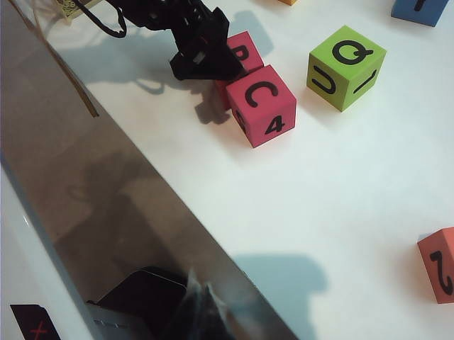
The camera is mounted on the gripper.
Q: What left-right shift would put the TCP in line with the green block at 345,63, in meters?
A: right 0.11 m
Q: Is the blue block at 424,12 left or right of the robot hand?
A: right
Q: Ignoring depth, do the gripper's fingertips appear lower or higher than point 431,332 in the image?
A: higher
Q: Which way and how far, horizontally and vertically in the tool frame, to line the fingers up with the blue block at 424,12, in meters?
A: right 0.22 m, then up 0.04 m
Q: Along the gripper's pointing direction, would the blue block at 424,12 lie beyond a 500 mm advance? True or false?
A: false
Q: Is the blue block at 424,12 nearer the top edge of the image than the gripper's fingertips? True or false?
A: true
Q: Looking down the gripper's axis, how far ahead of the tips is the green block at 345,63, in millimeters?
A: 254 mm
